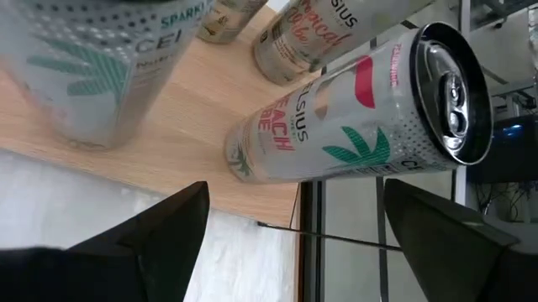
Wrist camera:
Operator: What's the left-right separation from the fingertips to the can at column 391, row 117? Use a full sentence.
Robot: To line the gripper up with the can at column 391, row 117, it needs to move 0.035 meters to the right.
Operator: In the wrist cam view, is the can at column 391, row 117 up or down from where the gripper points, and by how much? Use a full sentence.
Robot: In the end effector's frame, the can at column 391, row 117's up/down displacement from the approach line is 0.032 meters up.
